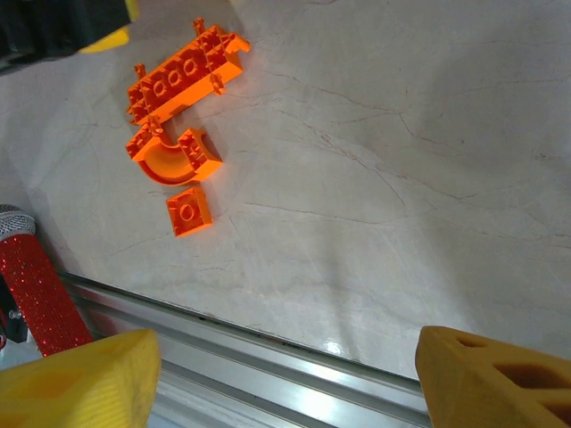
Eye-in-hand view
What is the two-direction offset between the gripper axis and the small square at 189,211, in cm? 7.4 cm to the left; 4.7 cm down
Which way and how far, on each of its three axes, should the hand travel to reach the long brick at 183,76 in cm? 7.6 cm to the left; 5.1 cm up; 21.2 cm forward
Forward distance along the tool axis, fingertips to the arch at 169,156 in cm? 20.5 cm
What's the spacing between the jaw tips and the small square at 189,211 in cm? 20.0 cm
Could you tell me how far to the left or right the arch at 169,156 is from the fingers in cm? 9.2 cm to the left
